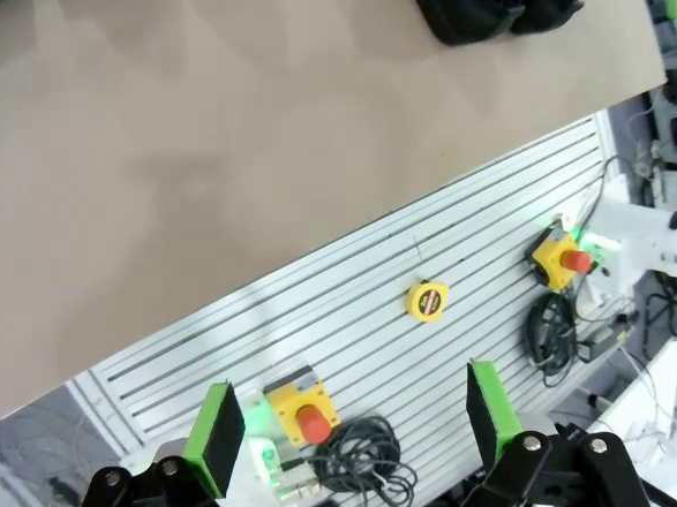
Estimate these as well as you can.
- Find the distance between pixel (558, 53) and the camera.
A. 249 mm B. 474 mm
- B
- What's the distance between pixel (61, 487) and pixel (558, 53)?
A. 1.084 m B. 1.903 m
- B
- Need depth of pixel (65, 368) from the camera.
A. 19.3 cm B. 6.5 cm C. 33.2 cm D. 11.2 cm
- C
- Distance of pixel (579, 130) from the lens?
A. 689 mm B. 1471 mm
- A
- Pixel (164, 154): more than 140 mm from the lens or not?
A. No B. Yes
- B
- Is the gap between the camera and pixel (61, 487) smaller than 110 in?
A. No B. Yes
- B
